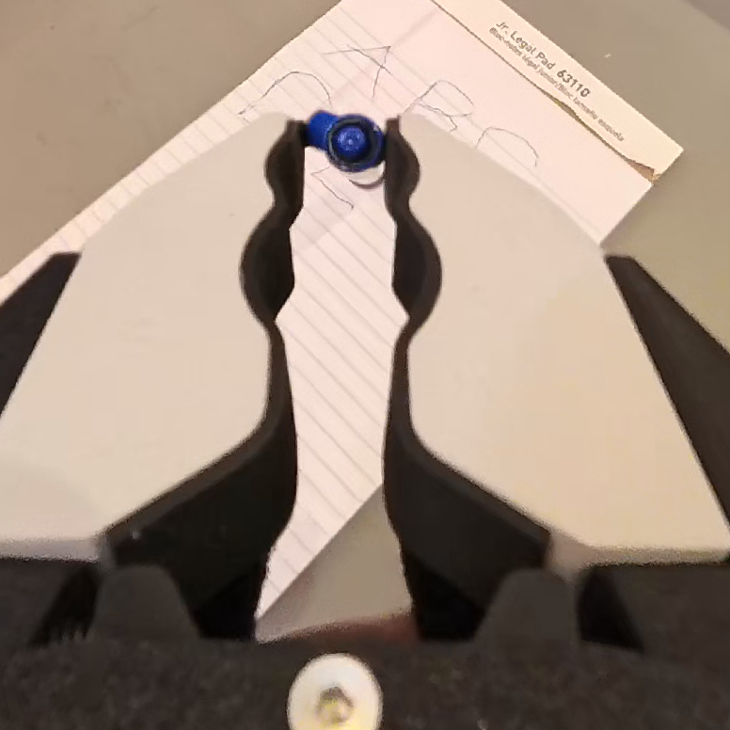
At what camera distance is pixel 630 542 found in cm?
6.9

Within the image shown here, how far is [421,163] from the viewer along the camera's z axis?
4.25 inches

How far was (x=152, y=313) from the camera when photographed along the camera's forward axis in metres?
0.085

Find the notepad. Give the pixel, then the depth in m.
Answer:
(506, 111), 0.258 m

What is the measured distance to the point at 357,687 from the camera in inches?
2.28

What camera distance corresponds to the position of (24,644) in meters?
0.062

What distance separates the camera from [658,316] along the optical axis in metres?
0.087

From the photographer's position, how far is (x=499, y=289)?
0.090m

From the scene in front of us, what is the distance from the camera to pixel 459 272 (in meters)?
0.092
